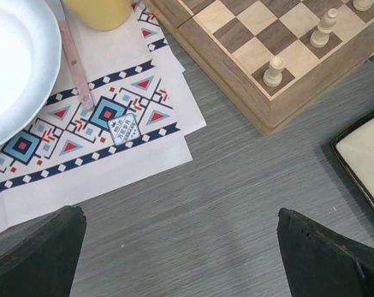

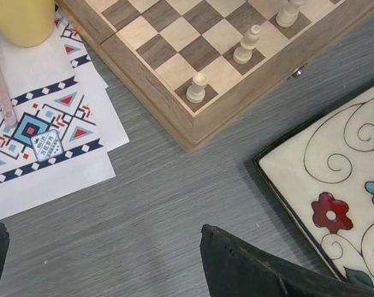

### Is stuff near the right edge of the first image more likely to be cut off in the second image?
no

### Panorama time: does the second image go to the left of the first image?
no

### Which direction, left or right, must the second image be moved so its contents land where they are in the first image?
right

